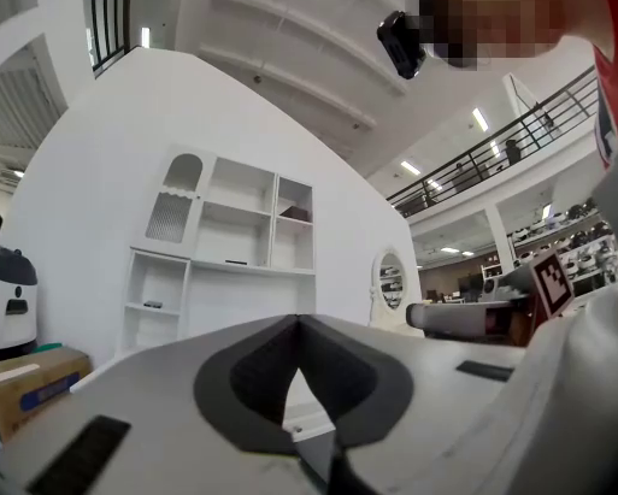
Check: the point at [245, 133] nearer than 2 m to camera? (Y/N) Y
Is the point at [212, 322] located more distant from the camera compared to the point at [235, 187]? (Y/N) N
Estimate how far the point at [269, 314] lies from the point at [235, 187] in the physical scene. 0.882 m
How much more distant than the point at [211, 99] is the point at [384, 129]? 3.401 m
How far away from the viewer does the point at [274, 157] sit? 1.400 m
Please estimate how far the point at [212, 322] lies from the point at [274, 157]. 1.319 m
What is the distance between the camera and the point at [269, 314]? 1.090 m
